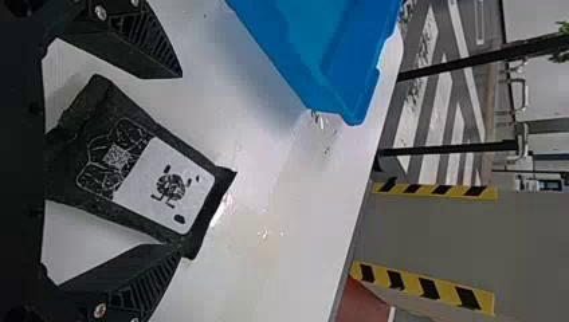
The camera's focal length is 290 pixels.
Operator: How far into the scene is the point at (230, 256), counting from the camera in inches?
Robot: 11.7
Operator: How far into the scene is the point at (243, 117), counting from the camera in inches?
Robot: 12.4
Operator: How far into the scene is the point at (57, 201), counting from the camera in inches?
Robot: 7.3
